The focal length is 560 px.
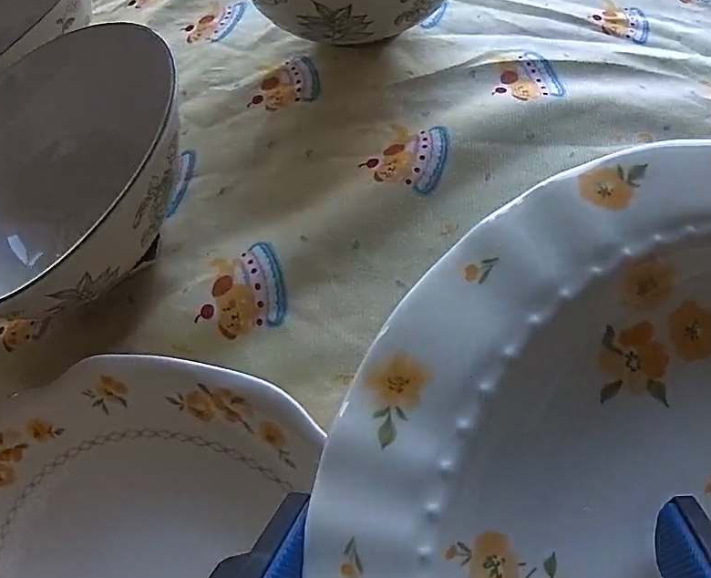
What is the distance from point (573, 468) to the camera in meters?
0.111

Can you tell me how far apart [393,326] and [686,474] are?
0.255ft

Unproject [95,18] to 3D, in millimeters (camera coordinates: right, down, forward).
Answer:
(-187, -184, 324)

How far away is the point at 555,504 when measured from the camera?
0.356ft

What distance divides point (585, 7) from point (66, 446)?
0.334 meters

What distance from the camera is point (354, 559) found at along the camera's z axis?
0.311 ft

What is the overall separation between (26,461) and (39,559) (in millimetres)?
38

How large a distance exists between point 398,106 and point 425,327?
17.0cm

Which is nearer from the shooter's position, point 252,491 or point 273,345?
point 252,491

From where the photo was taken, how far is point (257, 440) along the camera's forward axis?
17.1cm

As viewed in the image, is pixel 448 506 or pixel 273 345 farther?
pixel 273 345

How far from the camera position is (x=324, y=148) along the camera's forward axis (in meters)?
0.244

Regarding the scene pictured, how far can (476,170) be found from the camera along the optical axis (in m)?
0.232

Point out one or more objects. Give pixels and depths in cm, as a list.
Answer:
- flowered plate (119, 518): 18.5 cm
- beaded plate (667, 448): 11.2 cm

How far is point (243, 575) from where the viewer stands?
8.7cm

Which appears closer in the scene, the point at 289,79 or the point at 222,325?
the point at 222,325

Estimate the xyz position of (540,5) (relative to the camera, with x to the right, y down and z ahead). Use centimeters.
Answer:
(9.4, -16.4, 27.8)

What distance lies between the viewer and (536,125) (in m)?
0.239
